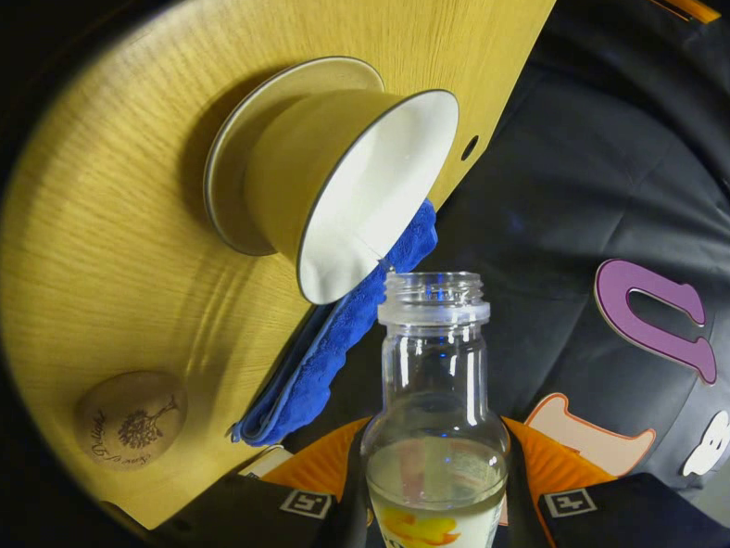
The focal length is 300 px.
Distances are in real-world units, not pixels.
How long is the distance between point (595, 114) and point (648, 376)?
0.680m

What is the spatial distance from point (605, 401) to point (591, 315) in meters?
0.209

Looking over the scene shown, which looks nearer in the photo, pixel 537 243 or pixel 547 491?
pixel 547 491

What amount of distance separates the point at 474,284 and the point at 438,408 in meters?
0.054

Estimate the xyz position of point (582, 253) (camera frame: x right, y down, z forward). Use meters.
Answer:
(0.399, -0.050, 0.443)

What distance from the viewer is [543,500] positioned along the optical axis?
0.049 metres

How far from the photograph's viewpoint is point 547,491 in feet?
0.180

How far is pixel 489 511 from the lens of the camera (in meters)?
0.072

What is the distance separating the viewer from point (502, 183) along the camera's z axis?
19.94 inches

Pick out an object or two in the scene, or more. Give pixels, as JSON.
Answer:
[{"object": "open teacup", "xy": [346, 193]}, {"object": "tilted water bottle", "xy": [435, 429]}]

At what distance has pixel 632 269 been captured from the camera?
1.444 feet

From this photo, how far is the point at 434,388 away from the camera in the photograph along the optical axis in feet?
0.320

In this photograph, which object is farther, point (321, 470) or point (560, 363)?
point (560, 363)

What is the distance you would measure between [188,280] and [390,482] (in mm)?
150

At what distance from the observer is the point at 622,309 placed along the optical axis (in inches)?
16.03

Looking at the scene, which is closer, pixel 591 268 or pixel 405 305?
pixel 405 305

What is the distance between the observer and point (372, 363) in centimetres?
52.0

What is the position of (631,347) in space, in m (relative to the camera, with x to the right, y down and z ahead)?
(0.508, 0.163, 0.388)
